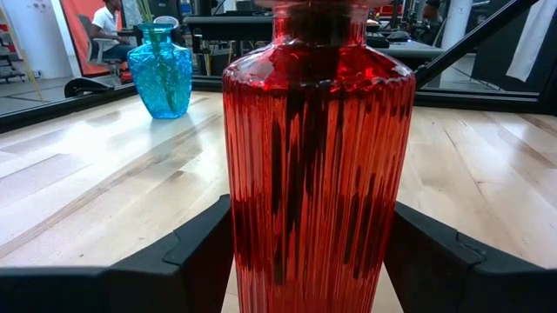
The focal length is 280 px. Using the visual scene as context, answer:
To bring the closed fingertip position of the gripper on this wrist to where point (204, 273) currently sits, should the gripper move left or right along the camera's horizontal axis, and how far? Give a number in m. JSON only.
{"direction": "left", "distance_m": 0.030}

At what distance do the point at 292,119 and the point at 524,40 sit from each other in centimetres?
447.6

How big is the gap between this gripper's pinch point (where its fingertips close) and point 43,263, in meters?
0.161

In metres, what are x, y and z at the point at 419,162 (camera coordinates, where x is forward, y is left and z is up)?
(0.283, -0.140, -0.003)

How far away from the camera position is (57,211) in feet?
0.672

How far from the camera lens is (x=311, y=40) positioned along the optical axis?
68 mm

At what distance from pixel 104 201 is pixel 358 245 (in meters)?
0.211

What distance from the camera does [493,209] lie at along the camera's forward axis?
0.693ft

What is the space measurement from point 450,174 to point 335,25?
24.6 cm

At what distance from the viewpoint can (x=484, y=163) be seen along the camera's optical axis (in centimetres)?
28.3

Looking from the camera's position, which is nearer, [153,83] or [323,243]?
[323,243]

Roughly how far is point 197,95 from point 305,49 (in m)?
0.526

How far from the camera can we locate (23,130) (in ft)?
1.191

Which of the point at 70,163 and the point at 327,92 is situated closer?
the point at 327,92

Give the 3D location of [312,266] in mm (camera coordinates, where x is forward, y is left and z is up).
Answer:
(77, -9, -30)

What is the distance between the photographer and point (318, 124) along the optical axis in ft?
0.205

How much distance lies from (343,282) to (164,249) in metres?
0.050

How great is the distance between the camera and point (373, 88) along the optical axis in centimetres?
6.2

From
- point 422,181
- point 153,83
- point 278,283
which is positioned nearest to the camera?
point 278,283

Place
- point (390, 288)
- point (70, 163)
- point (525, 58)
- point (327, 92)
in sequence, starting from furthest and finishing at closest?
1. point (525, 58)
2. point (70, 163)
3. point (390, 288)
4. point (327, 92)

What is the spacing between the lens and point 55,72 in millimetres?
4854

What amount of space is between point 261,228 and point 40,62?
6414 mm

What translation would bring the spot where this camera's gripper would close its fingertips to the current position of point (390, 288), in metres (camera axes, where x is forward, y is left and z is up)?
(0.038, -0.047, -0.049)

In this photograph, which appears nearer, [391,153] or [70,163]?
[391,153]

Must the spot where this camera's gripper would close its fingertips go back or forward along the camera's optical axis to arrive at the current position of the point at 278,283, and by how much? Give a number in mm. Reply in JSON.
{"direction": "back", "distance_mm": 28}

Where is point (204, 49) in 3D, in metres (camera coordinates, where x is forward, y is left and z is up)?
(0.952, 0.258, 0.373)

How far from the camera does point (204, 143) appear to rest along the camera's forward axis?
32.7cm
